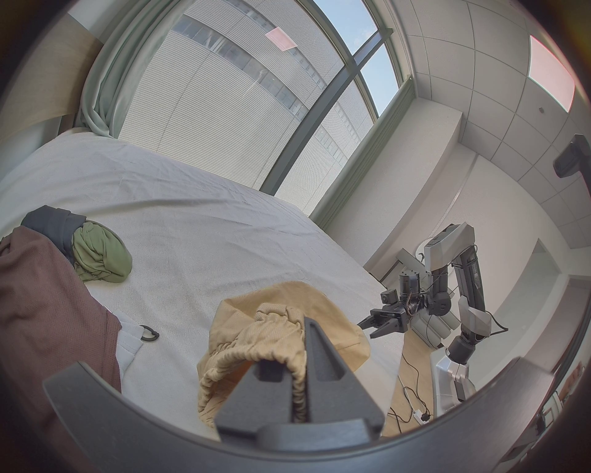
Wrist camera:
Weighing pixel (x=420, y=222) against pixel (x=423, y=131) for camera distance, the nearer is pixel (x=423, y=131).
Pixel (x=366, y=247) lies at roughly 2.01 metres from the camera.
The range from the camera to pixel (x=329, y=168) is 1.81 metres.
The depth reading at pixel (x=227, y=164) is 1.20 metres.
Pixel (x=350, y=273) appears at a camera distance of 0.88 metres.
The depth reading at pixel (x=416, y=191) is 1.68 metres.
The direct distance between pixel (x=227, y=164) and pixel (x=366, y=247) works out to 1.87 metres.
